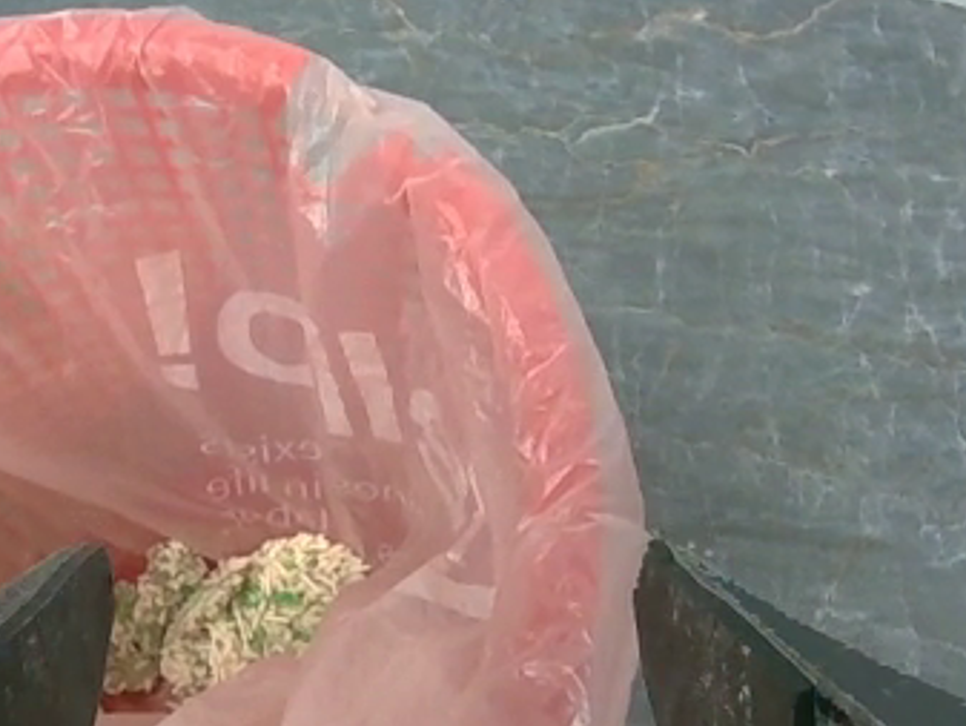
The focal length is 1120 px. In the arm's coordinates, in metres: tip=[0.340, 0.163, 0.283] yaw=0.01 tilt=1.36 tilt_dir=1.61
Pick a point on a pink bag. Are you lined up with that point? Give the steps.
Pink bag: at (118, 276)
Where the gripper would land if lowered straight down: (423, 697)
Error right in the image ≈ -0.087 m
Error up in the image ≈ 0.135 m
Image right, in the arm's axes = (cos(yaw), sin(yaw)) = (cos(0.01), sin(0.01)) = (1.000, 0.010)
Image up, in the arm's axes = (-sin(yaw), cos(yaw)) = (-0.010, 1.000)
Move = error right · image right + error up · image up = -0.087 · (1.000, 0.010) + 0.135 · (-0.010, 1.000) = (-0.088, 0.134) m
Target = tip + move = (0.340, 0.163) + (-0.088, 0.134) = (0.252, 0.297) m
Length of the move = √((-0.088)² + 0.134²) = 0.160 m
Lined up (within 0.02 m)? 0.160 ≥ 0.02, so no
